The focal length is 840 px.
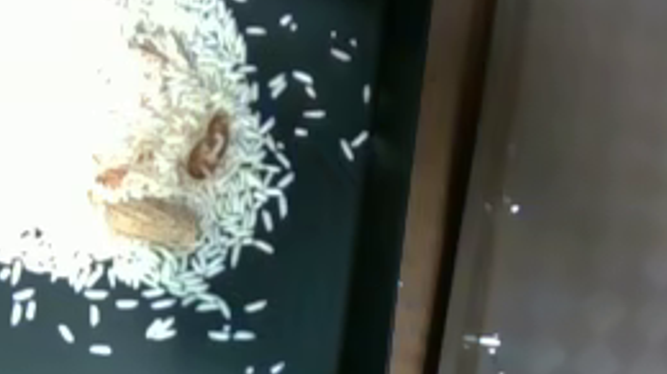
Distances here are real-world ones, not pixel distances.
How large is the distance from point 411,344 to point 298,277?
0.040 metres

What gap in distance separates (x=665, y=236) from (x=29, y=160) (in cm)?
19.8

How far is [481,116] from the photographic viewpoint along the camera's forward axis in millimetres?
264

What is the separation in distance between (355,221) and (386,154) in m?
0.023

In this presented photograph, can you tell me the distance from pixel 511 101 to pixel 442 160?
2.9cm

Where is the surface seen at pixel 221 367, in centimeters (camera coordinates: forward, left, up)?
(24.6, 3.3, -5.4)

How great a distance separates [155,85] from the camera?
0.253m

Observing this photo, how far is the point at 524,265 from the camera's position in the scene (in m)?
0.258

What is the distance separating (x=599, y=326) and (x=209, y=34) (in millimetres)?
152

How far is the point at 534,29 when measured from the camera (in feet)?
0.893

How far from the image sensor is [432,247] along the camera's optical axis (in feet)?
0.851

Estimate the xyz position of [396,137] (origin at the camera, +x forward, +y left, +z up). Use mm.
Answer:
(253, -19, 15)

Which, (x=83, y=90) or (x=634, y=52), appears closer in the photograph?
(x=83, y=90)

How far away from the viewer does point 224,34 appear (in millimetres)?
264

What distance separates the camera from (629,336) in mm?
256

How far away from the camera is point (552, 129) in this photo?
0.267 m

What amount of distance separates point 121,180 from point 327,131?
64 millimetres

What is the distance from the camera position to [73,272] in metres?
0.248

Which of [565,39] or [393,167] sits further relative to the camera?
[565,39]

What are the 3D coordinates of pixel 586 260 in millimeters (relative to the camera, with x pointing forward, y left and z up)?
(260, -80, -23)
